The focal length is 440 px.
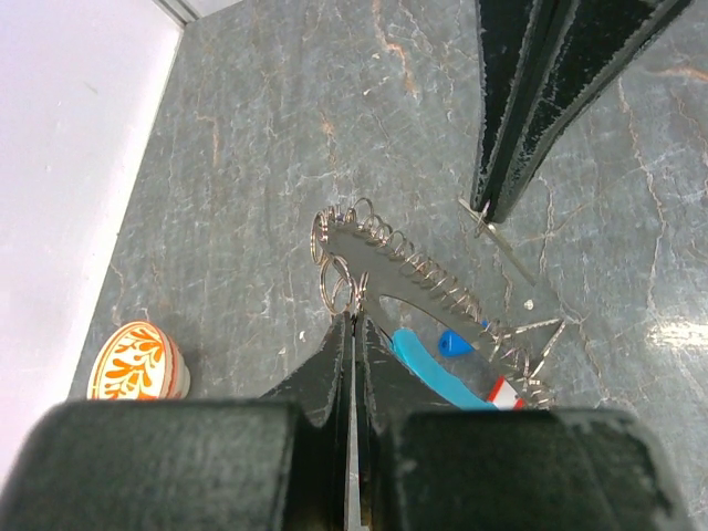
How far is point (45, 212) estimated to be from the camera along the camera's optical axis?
0.558 meters

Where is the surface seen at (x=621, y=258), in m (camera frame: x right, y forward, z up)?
(0.182, 0.301, 0.006)

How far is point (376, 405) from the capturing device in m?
0.075

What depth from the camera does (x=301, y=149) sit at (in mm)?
486

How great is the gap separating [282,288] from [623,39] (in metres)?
0.383

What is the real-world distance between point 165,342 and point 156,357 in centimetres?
6.8

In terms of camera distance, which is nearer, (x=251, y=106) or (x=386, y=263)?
(x=386, y=263)

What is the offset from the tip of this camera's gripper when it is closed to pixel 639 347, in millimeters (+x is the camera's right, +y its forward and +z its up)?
(183, 130, -34)

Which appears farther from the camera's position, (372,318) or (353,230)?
(353,230)

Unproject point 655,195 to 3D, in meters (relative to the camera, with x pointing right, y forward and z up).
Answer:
(0.208, 0.303, 0.051)

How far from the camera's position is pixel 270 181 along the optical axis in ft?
1.619

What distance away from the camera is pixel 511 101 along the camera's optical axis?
0.099m

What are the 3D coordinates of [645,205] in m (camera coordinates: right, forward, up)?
(0.202, 0.304, 0.044)

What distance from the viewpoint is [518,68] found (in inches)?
3.66

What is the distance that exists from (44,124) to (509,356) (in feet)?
2.075

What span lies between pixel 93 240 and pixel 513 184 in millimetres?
644

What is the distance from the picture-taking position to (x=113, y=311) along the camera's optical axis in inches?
21.94

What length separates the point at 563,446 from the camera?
32 mm

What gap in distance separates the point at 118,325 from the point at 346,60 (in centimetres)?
42.8

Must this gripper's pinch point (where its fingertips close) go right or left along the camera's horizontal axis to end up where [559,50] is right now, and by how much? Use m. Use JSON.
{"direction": "right", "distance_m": 0.041}

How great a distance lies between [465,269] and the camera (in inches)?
13.86

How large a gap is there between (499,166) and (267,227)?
38.4 cm

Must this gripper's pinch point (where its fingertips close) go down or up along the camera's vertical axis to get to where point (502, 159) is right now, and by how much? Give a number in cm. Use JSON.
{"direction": "up", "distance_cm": 4.7}

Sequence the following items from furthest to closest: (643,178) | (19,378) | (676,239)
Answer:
1. (19,378)
2. (643,178)
3. (676,239)

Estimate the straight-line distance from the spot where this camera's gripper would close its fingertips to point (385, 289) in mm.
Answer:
28

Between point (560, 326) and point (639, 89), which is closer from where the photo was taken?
point (560, 326)

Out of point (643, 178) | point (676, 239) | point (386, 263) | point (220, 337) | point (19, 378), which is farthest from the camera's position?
point (19, 378)
